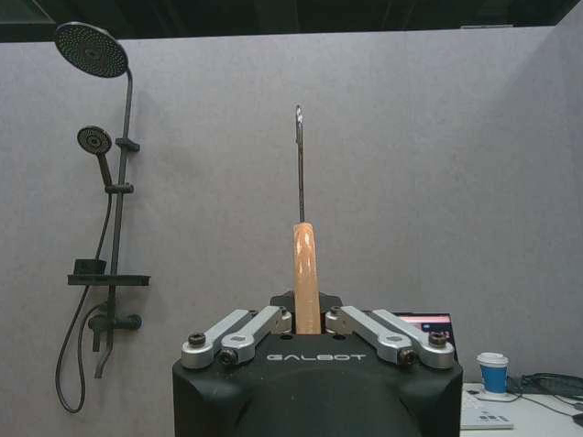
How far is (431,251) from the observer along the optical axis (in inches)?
54.84

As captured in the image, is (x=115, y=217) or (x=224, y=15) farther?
(x=224, y=15)

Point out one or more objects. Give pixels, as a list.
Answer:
- light wooden hanger (305, 273)

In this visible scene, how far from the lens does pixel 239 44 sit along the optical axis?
1.572m

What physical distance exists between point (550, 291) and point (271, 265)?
1.058 meters

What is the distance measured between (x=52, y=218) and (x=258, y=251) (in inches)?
34.38

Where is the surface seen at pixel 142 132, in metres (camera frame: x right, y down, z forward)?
(-0.636, -0.369, 1.521)

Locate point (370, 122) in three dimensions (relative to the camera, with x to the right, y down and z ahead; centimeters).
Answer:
(32.9, -39.9, 149.2)

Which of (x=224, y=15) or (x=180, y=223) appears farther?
(x=224, y=15)

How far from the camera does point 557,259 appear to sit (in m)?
1.370

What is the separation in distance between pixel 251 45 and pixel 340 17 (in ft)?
9.297

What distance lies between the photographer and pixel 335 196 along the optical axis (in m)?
1.444

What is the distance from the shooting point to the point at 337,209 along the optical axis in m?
1.435

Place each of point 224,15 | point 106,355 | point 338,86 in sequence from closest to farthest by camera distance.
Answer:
point 106,355, point 338,86, point 224,15

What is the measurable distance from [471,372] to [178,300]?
3.711ft

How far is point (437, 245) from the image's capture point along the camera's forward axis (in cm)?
139.6

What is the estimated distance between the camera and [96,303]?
4.574 feet

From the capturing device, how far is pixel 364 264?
1.394 meters
